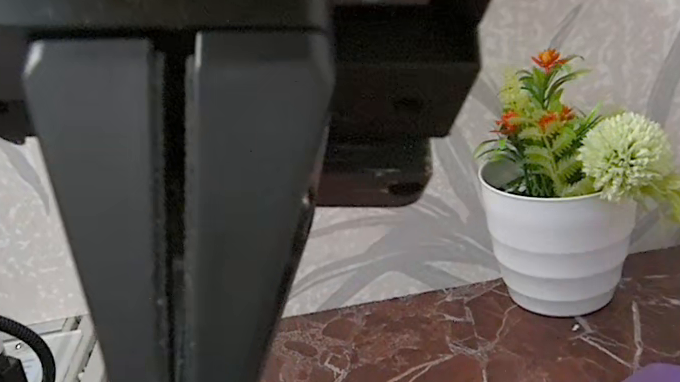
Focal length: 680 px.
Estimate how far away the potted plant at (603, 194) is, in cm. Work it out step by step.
Physical span: about 18.4 cm
Edges: (516, 300), (660, 126)
Span in the image = sqrt((660 - 516)^2 + (300 - 126)^2) = 226 px
Depth = focal length * physical span / span in the image = 680 * 18.4 / 226 = 55.4 cm
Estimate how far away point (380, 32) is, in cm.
11.9
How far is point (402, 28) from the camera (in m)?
0.12
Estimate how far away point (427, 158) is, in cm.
14.5
